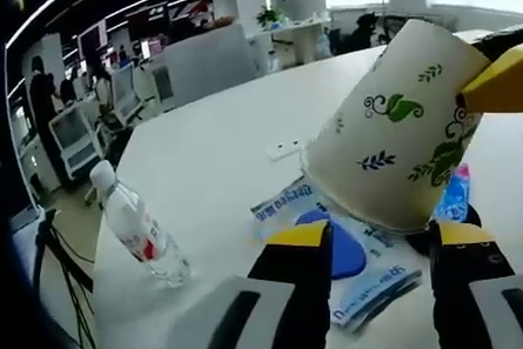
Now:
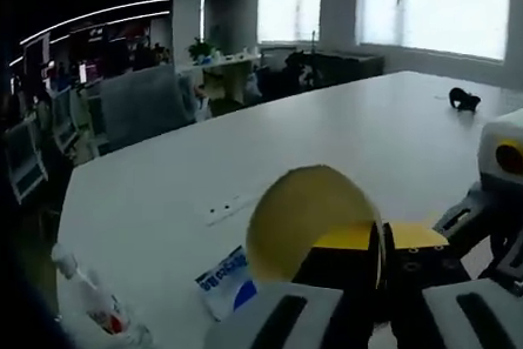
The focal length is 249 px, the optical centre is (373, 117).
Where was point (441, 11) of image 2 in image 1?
out of view
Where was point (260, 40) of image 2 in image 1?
[329, 5]
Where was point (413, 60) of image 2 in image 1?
[485, 21]
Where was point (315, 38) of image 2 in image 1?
[385, 0]
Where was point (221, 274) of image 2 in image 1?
[280, 203]
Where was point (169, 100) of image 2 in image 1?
[238, 58]
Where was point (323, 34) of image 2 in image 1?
out of view
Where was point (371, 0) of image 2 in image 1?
out of view
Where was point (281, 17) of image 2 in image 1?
out of view
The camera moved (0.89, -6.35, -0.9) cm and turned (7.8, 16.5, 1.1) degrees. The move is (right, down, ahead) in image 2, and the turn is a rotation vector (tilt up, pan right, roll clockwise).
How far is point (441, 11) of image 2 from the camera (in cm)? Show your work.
Same point in image 1: out of view, so can't triangulate
Estimated depth ≈ 226.4 cm
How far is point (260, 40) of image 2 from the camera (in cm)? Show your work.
Same point in image 1: (329, 5)
Lens distortion: too large to triangulate
Estimated depth ≈ 401.3 cm
